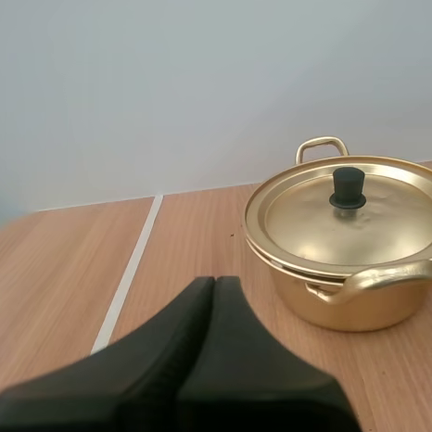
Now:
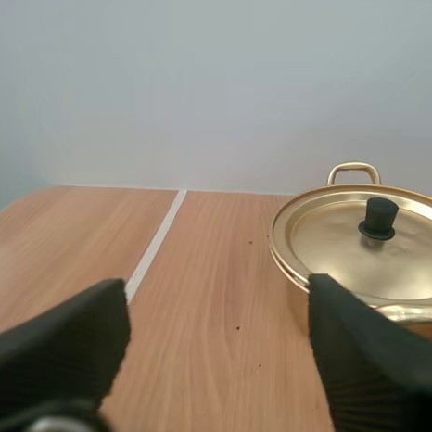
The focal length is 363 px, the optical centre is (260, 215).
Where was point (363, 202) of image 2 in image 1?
[330, 175]
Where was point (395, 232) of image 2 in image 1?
[366, 199]
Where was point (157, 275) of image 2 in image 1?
[142, 284]
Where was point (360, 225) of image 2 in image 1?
[330, 198]
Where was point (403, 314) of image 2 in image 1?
[377, 277]
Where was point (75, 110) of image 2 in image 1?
[34, 134]
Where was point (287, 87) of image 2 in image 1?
[242, 75]
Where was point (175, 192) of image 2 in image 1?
[151, 198]
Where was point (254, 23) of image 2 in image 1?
[196, 16]
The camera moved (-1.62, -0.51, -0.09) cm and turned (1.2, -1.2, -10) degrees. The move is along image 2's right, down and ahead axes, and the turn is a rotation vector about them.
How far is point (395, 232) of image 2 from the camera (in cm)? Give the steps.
Match in image 1: (366, 199)
Lens distortion: small
Corrected for the turn = (366, 199) rotated by (-1.2, 1.2, 10) degrees = (375, 226)
Parallax in x = 375 - 395 = -20 px
Pixels from centre = 375 - 260 = 115 px
Depth = (focal length * move right - pixels from centre * move ahead) / parallax = (363 * (-1.62) - 115 * (-0.09)) / (-20) = (-588.06 - (-10.35)) / (-20) = -577.71 / (-20) = 28.9 cm
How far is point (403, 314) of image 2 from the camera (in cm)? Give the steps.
Match in image 1: (377, 277)
Lens distortion: small
Corrected for the turn = (377, 277) rotated by (-1.2, 1.2, 10) degrees = (373, 306)
Parallax in x = 373 - 403 = -30 px
Pixels from centre = 373 - 260 = 113 px
Depth = (focal length * move right - pixels from centre * move ahead) / parallax = (363 * (-1.62) - 113 * (-0.09)) / (-30) = (-588.06 - (-10.17)) / (-30) = -577.89 / (-30) = 19.3 cm
